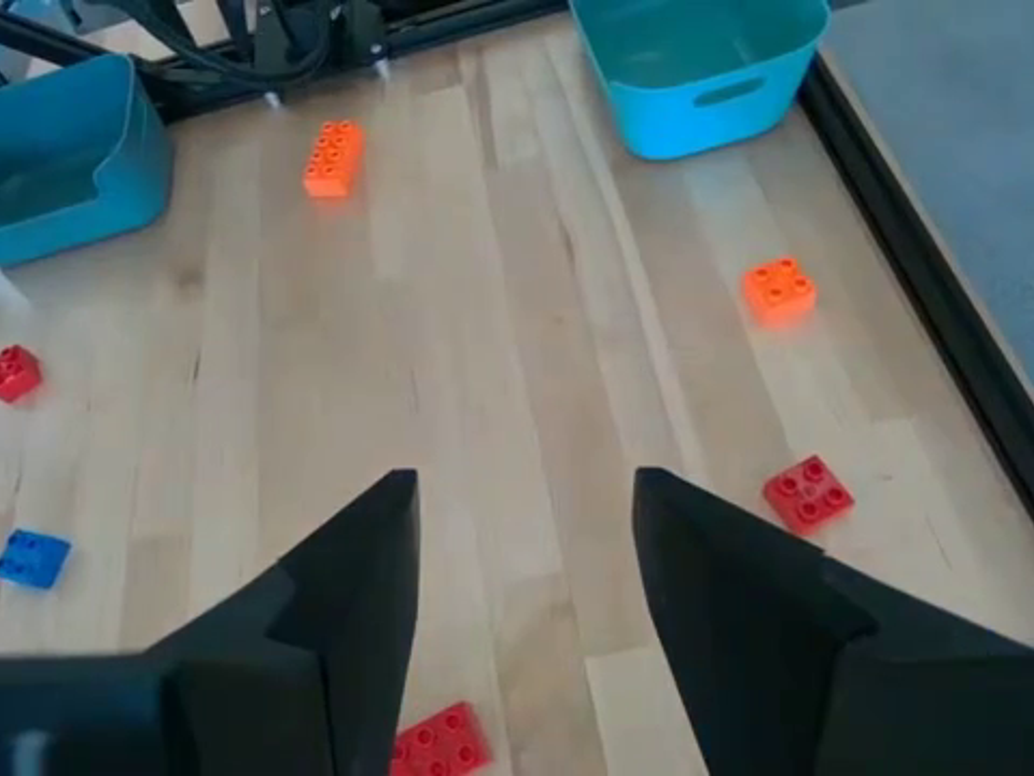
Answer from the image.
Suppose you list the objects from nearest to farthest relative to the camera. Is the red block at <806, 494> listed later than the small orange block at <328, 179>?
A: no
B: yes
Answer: A
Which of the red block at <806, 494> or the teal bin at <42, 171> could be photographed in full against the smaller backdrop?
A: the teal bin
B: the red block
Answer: B
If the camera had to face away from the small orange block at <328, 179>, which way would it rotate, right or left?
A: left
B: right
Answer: B
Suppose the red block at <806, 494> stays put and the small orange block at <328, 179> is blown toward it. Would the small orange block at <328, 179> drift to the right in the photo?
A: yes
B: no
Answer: A
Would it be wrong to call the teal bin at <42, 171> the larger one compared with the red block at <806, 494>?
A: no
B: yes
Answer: A
